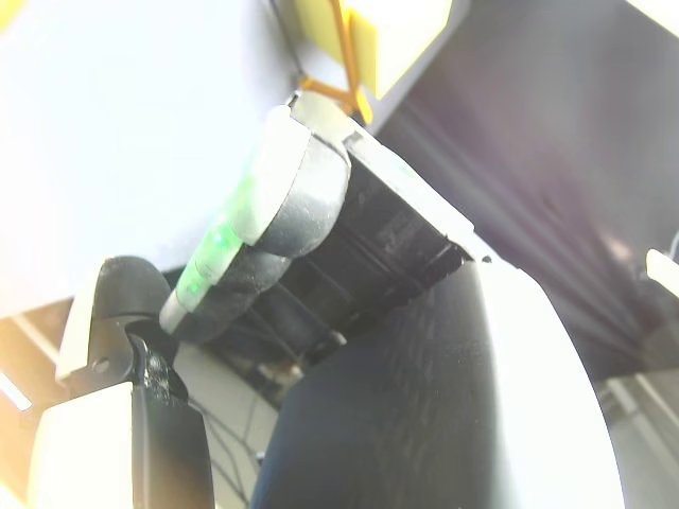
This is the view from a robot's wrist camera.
Depth comparison between pixel 511,195 and pixel 81,123: which is farther? -> pixel 511,195
Pixel 69,256 and pixel 153,21: which is further from the camera? -> pixel 69,256
whether pixel 298,17 is farther from the viewer than pixel 514,189
Answer yes or no. -> no
Depth reading at pixel 491,54 in millimetres? Leave out the unit. -> 754
what's the real distance pixel 511,195 to pixel 81,123
Use millimetres. Leave out the unit. -> 913
